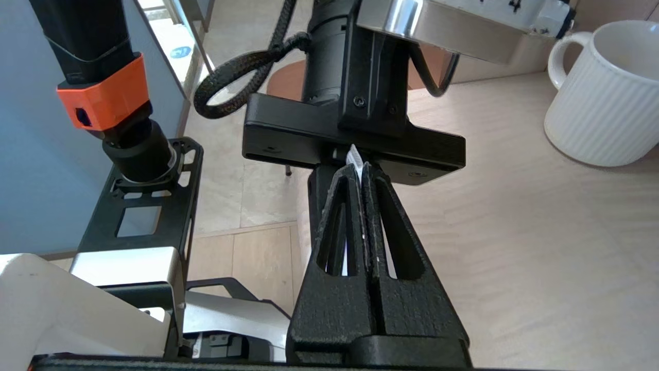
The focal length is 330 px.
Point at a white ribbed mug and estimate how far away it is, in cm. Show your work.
Location: (603, 97)
Edge pixels: (601, 26), (601, 166)
Size in pixels = 166 − 26 = 140 px
Actual size ≈ 12.3 cm
Distance from the camera = focal length × actual size ÷ size in pixels = 330 × 12.3 ÷ 140 = 29.0 cm
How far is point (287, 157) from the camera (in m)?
0.166
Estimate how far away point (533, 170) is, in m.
0.319
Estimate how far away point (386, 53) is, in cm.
14.5
